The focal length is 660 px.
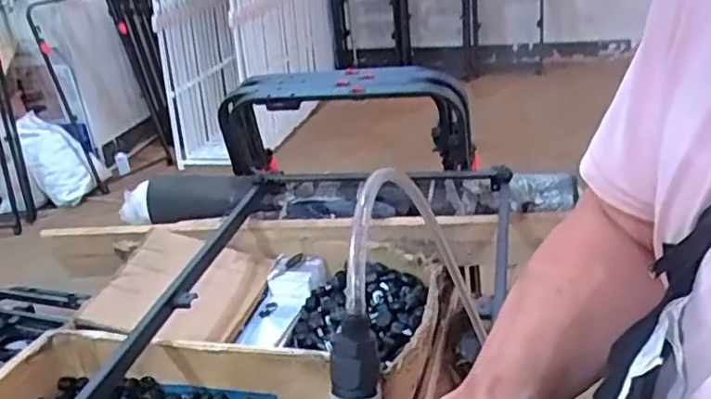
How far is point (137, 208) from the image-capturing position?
151.9 centimetres

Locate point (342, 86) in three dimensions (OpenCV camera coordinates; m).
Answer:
(-0.025, -0.222, 1.303)

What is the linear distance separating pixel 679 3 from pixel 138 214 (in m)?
1.34

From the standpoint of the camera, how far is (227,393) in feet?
3.10

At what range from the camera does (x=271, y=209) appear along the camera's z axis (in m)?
1.33

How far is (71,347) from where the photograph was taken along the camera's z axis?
98.9cm

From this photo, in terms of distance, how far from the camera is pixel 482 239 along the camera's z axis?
3.898 ft

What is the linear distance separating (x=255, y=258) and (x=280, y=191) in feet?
0.52

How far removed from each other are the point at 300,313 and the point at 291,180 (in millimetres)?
301

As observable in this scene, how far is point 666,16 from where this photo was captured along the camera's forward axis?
15.44 inches

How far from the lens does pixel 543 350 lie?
426 mm

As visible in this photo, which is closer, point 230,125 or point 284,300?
point 284,300

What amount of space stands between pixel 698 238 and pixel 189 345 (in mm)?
756

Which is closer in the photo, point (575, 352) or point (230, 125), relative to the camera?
point (575, 352)

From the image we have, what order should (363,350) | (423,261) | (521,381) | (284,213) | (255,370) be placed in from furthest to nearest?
(284,213)
(423,261)
(255,370)
(521,381)
(363,350)

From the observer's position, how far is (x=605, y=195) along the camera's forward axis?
17.47 inches

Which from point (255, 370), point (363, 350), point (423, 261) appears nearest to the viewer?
point (363, 350)

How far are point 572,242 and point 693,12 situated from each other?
175mm

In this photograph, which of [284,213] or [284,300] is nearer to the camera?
[284,300]

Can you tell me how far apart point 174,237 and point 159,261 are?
62mm

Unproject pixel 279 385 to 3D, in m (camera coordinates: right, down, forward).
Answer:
(-0.105, 0.257, 0.916)

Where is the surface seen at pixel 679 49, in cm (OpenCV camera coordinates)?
(19.6, -9.0, 40.0)

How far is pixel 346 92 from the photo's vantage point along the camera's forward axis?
1293mm
